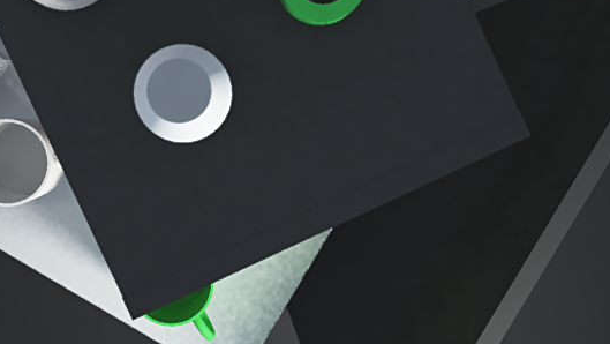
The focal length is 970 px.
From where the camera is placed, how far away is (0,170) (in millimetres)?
1089

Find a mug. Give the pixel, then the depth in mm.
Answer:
(10, 162), 1090 mm

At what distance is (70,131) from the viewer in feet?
1.895

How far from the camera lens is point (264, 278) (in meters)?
1.128

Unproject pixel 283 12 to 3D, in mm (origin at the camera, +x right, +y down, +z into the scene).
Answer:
(-13, -97, 585)

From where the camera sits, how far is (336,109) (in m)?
0.591

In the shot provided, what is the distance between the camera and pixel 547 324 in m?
2.109

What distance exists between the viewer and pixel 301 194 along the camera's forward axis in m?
0.593

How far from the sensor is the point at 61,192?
3.612 ft

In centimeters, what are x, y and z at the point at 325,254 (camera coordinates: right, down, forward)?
(4.2, 16.7, 197.7)

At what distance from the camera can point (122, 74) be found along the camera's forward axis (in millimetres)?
579
